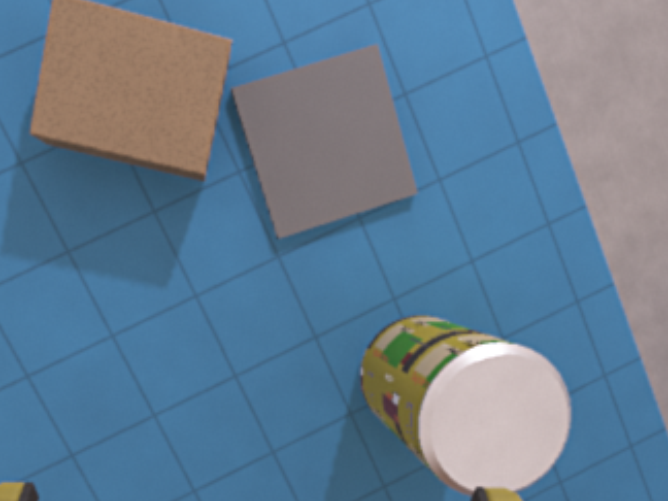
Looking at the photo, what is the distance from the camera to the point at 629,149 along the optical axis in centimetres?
125.5

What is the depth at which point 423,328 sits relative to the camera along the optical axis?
1.075 ft

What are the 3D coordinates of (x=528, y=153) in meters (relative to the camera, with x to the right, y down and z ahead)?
(0.120, -0.058, 0.389)

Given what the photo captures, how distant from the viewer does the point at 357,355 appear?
0.366 m

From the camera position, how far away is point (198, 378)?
34.4 centimetres

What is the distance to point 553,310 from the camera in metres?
0.395

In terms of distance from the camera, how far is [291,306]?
0.357 metres

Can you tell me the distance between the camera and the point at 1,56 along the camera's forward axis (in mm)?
319

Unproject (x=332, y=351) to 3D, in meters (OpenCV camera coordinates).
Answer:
(-0.001, 0.064, 0.363)

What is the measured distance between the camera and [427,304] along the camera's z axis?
1.233ft
